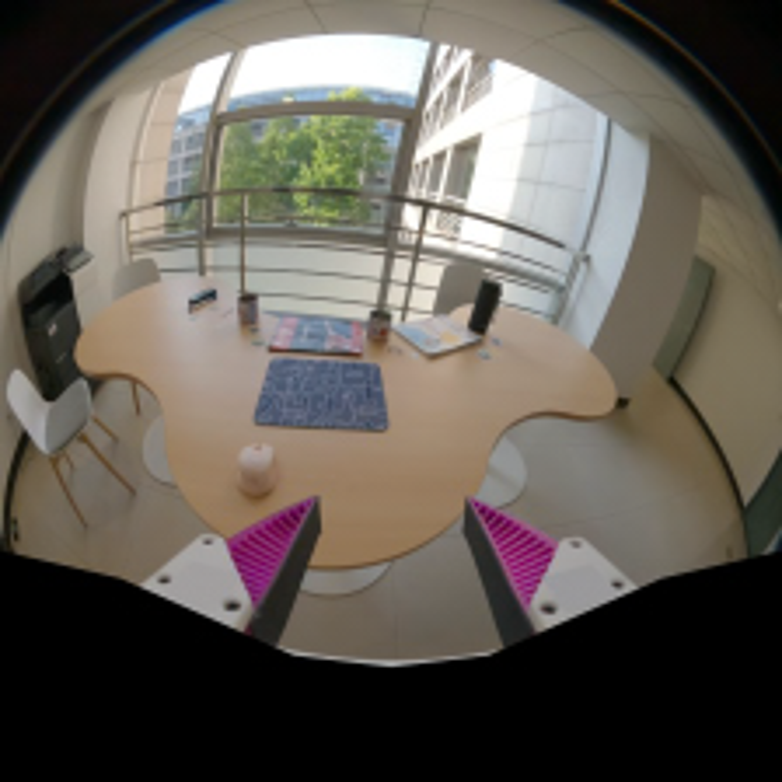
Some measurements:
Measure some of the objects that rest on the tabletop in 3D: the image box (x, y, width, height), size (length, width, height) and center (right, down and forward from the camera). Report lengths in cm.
- pale pink round object: [237, 443, 39, 53], [9.8, 6.6, 4.1], [-24.5, 14.1, 50.9] cm

